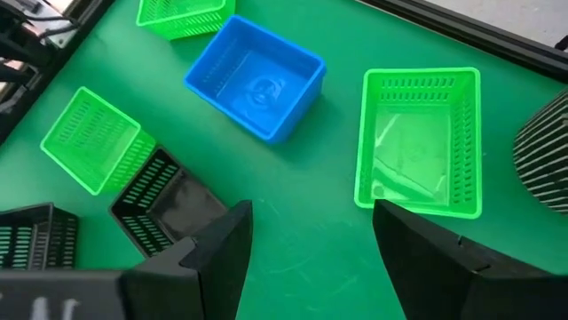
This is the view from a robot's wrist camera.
Q: After flipping this image so left swaps with right, is the bright green basket at (176, 18) on the left or right?
A: Right
Q: Someone sharing the camera's viewpoint is told to glance toward the bright green basket at (176, 18). With 12 o'clock straight ahead, should they glance nearer 3 o'clock or 9 o'clock?
A: 9 o'clock
